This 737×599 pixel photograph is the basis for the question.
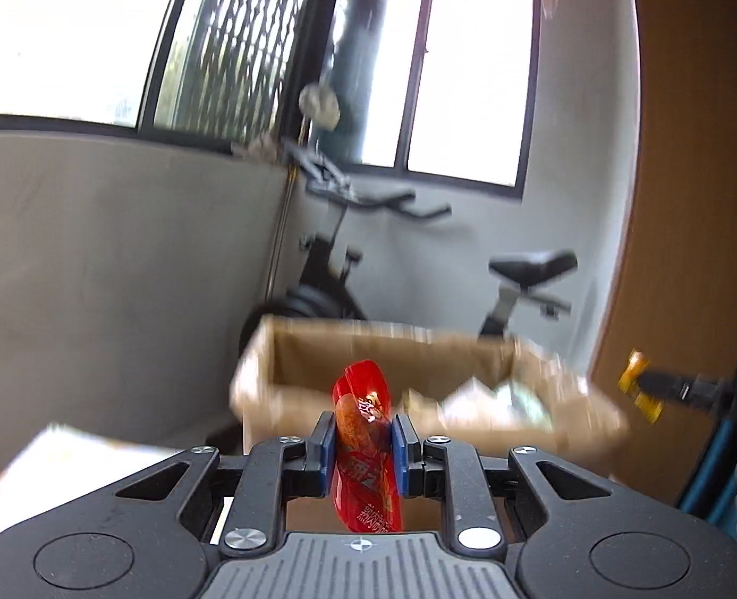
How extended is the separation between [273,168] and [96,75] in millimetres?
772

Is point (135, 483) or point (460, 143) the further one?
point (460, 143)

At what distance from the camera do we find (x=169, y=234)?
110.6 centimetres

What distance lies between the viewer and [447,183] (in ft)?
4.622

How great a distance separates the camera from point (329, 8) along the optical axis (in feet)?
5.079

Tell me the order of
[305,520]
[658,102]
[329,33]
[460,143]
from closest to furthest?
1. [305,520]
2. [658,102]
3. [460,143]
4. [329,33]

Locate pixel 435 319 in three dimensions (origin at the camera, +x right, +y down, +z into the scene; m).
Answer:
(0.235, 0.069, 1.378)

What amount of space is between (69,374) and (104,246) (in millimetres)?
368

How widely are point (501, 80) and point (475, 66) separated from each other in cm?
12.3

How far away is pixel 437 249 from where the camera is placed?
1.353 metres

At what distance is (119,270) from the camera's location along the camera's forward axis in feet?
3.152

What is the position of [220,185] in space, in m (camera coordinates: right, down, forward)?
(-0.495, -0.391, 1.244)

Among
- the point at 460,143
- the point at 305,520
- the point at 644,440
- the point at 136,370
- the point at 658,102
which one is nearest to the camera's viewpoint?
the point at 305,520

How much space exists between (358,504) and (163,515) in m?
0.081

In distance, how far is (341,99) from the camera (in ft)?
5.293

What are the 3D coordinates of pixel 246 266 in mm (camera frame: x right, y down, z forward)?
(-457, -130, 1455)

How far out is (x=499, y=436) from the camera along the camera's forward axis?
23.2 centimetres

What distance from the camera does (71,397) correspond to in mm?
864

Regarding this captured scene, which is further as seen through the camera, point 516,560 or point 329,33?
point 329,33

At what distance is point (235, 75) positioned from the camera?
4.640 ft

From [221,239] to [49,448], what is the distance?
1.017m

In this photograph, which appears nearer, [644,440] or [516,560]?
[516,560]

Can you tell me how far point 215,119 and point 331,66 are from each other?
61.5 cm
